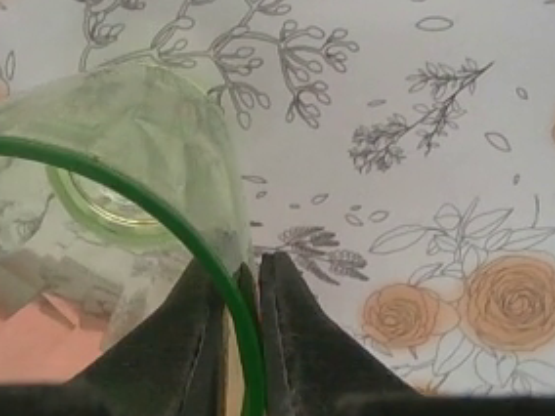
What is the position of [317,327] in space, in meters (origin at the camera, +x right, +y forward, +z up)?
(0.005, 0.102, -0.015)

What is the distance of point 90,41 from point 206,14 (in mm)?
40

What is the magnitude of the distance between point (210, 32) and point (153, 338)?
171mm

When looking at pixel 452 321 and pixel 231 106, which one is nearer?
pixel 231 106

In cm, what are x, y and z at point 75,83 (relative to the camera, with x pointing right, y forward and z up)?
(-6.7, 25.0, 4.1)

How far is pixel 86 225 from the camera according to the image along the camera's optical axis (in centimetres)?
21.9

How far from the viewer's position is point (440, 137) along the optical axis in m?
0.26

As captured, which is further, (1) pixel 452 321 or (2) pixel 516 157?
(1) pixel 452 321

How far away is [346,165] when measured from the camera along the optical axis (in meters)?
0.26

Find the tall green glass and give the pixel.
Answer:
[139,139]

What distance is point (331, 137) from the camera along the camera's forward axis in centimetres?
26.1

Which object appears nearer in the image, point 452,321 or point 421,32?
point 421,32

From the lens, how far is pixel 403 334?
0.29m

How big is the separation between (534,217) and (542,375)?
6.3 centimetres

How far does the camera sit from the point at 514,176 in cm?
26.2

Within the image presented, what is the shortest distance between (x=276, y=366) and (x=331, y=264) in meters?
0.19

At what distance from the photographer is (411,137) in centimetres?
25.9

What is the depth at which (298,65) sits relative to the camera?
0.830 feet
